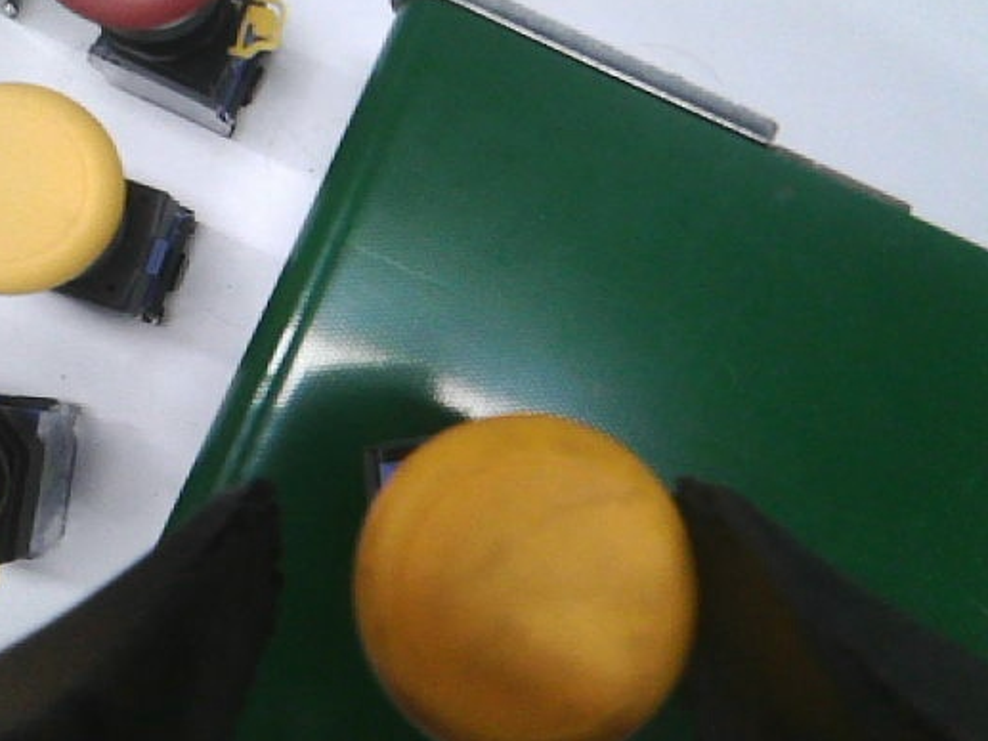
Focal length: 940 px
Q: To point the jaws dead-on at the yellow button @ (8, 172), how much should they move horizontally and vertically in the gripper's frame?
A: 81 mm to the left, 40 mm up.
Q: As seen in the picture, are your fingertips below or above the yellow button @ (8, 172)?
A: Below.
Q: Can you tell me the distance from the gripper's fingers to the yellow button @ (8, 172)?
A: 116 mm.
